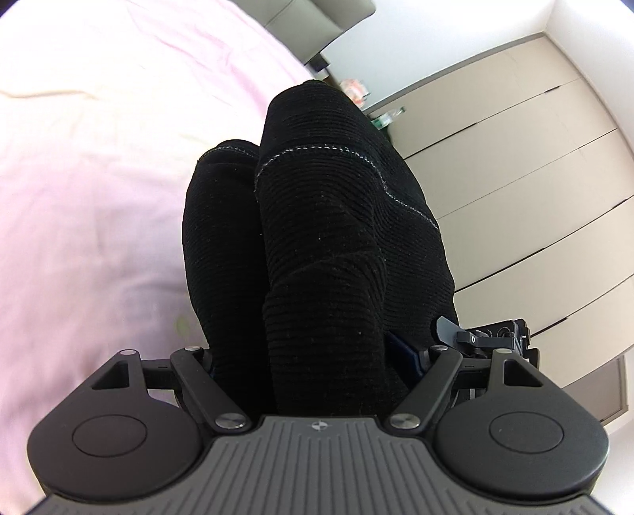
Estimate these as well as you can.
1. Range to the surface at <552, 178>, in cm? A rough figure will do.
120cm.
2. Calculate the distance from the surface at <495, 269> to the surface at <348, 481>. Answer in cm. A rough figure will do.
159cm.
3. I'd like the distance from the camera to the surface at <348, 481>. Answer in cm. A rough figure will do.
4cm.
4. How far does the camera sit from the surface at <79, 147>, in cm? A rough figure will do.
20cm.
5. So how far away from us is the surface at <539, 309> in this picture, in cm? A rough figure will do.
119cm.
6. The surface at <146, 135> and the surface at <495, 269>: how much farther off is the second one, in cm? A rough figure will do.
106cm.
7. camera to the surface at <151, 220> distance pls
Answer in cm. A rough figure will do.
27cm.
